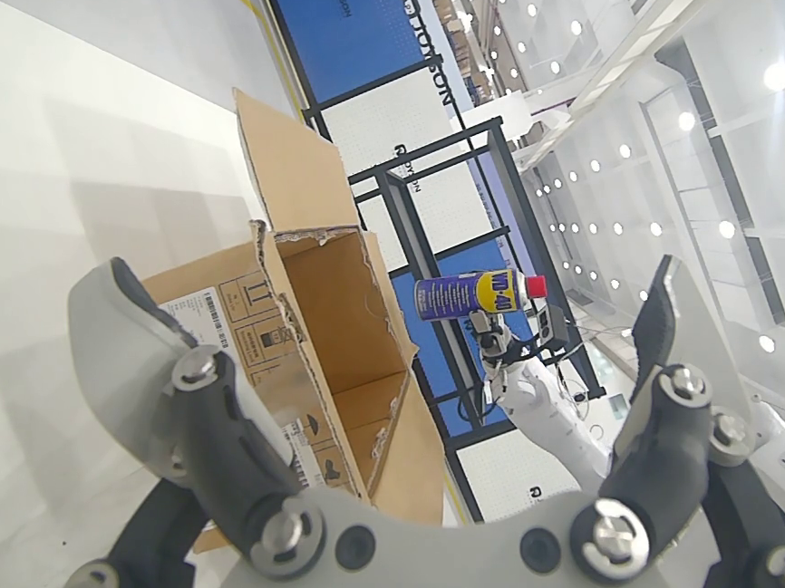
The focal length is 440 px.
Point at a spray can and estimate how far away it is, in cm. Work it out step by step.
Position in the image: (494, 293)
Opposite edges: (414, 302), (545, 285)
Apparent size = sqrt((545 - 414)^2 + (302 - 285)^2) = 132 px
Physical size ≈ 19.7 cm
Depth = focal length * physical size / apparent size = 440 * 19.7 / 132 = 65.7 cm
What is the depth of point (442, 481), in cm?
54.1
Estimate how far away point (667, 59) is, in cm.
507.8
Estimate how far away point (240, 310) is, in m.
0.32
